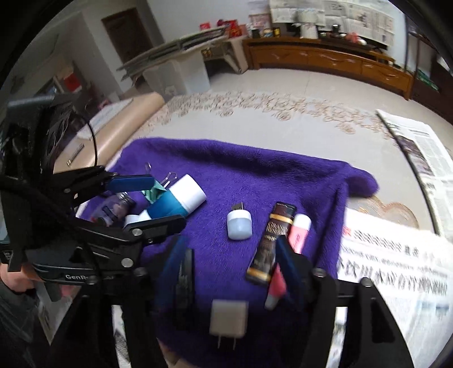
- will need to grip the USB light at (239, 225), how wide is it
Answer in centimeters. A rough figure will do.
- Looks like 2 centimeters.
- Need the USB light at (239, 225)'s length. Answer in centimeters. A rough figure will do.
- About 4 centimeters, I think.
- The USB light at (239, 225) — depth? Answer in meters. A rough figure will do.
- Close to 0.15 meters.
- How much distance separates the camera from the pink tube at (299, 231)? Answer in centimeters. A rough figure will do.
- Its depth is about 14 centimeters.
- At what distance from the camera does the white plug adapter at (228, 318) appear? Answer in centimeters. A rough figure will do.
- Roughly 11 centimeters.
